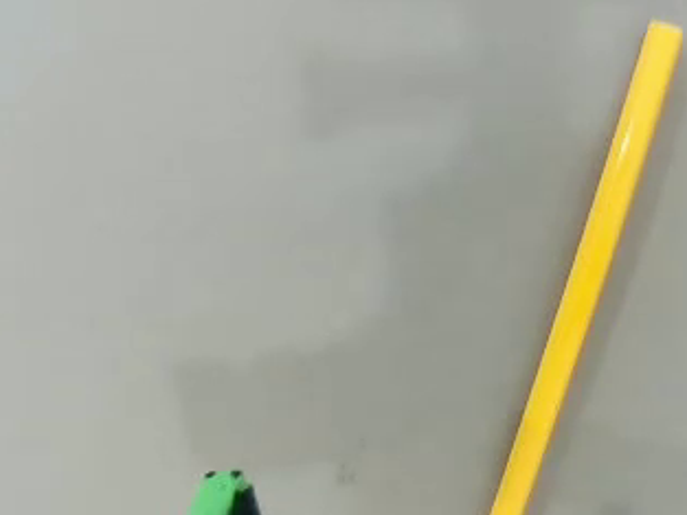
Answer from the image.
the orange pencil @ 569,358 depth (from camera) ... 7 inches
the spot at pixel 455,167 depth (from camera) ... 7 inches
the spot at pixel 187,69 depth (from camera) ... 7 inches
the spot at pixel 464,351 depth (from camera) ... 7 inches
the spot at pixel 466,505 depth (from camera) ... 8 inches
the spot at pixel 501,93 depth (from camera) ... 7 inches
